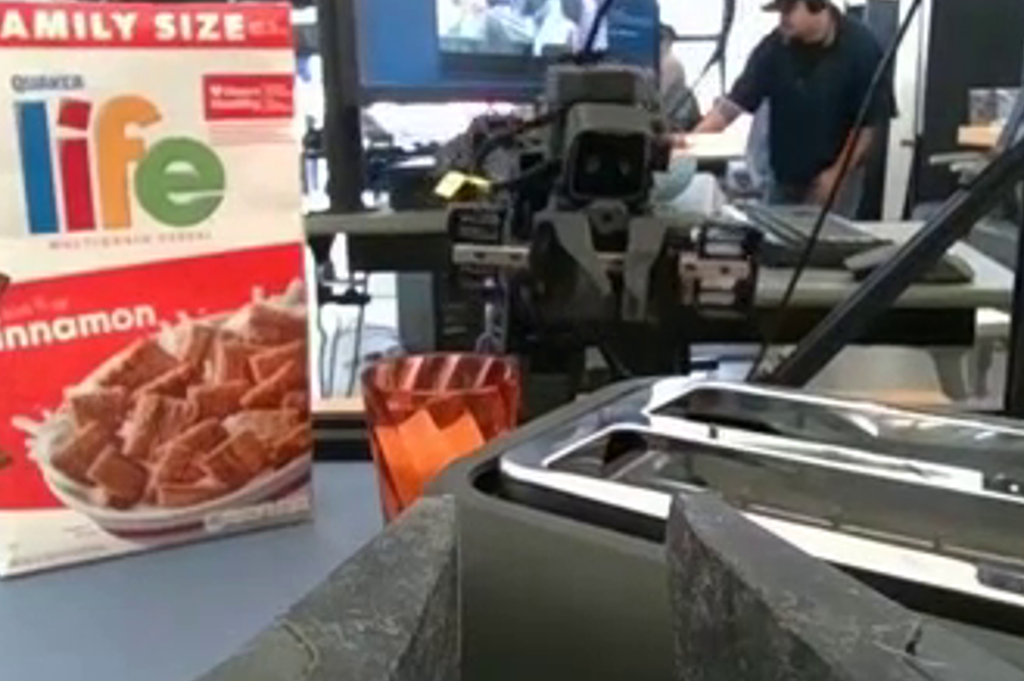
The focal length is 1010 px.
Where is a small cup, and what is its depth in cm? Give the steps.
Location: (443, 399)
Edges: (373, 442), (519, 412)
Size in pixels = √((519 − 373)² + (442 − 412)²) = 149 px
Actual size ≈ 8.3 cm
Distance from the camera = focal length × actual size ÷ size in pixels = 1010 × 8.3 ÷ 149 = 56.3 cm
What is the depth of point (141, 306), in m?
0.57
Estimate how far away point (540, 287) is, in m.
0.58
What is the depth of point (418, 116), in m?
1.11
